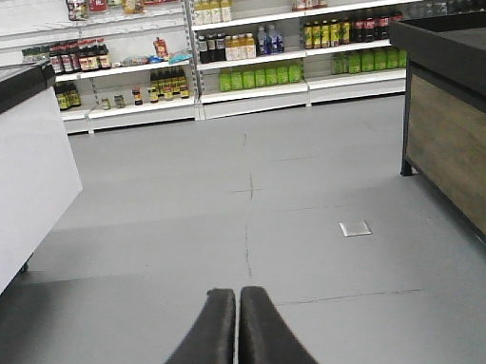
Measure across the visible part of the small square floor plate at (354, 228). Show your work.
Real span ≈ 11.7 cm
Edge pixels: (342, 230), (369, 227)
Span in pixels = √((369 − 342)² + (230 − 227)²) = 27 px
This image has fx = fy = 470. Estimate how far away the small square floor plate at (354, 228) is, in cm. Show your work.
Distance = focal length × real span / span in pixels = 470 × 11.7 / 27 = 203.7 cm
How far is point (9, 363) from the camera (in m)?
1.530
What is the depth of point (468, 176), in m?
1.702
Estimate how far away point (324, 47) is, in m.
3.833
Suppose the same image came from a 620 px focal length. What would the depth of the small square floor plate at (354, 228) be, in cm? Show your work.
Distance = focal length × real span / span in pixels = 620 × 11.7 / 27 = 268.7 cm
